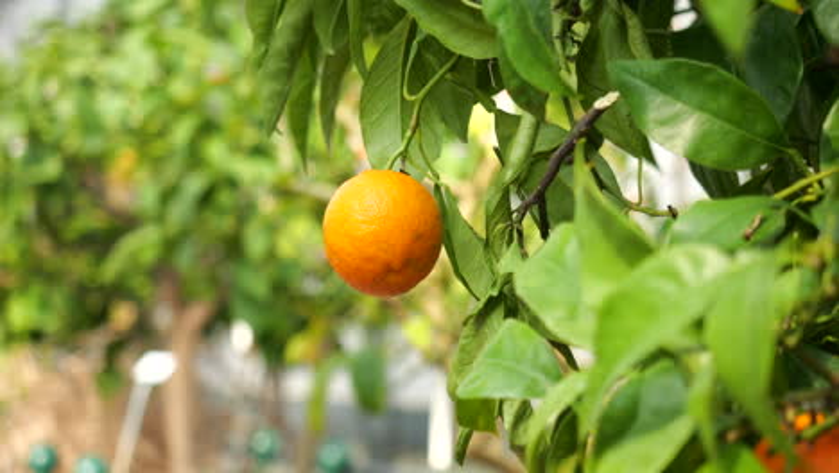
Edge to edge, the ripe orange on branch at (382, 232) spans 70 millimeters.
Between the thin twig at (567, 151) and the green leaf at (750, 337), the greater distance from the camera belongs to the thin twig.
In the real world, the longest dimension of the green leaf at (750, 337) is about 71 millimeters.
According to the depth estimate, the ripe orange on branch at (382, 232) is 878 millimeters from the camera.
